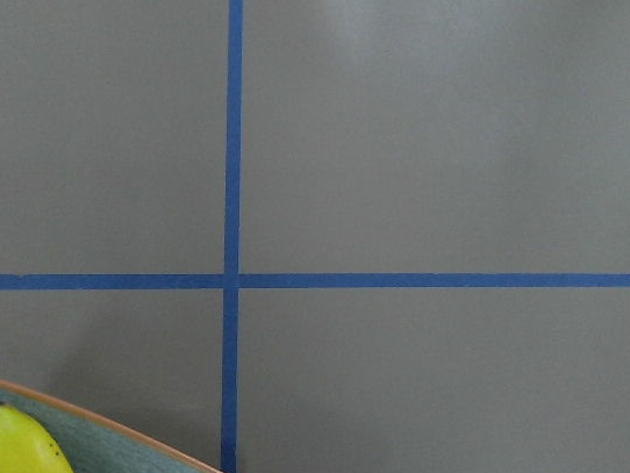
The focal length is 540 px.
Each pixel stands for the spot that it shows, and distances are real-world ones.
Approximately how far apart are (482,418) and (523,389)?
0.123ft

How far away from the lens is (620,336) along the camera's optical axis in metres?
0.402

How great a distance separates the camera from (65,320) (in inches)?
13.90

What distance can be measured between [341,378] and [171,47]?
26.5 cm

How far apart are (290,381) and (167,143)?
0.609 feet

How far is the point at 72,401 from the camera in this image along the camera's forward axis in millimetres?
345

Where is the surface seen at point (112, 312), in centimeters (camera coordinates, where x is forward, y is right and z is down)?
(35.8, -13.4, 5.0)

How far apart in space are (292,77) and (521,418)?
0.981 ft

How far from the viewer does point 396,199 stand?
39.7cm

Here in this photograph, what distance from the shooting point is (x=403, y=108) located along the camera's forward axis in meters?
0.409

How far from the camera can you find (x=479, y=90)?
42.1 centimetres

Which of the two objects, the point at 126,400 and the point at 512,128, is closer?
the point at 126,400

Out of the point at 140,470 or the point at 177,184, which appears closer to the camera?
the point at 140,470

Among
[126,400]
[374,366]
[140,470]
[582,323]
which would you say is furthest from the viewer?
[582,323]

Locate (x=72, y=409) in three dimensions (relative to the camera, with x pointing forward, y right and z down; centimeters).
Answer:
(29.0, -13.0, 9.3)

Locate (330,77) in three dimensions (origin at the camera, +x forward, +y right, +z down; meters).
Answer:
(0.406, 0.012, -0.119)

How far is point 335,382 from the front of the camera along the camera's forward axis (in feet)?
1.211

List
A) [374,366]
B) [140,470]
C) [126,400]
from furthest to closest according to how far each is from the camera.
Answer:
[374,366] → [126,400] → [140,470]

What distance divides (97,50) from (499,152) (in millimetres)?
304

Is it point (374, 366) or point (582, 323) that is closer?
point (374, 366)

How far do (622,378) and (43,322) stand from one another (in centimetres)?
41.1

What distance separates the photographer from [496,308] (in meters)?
0.393

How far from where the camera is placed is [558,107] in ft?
1.403
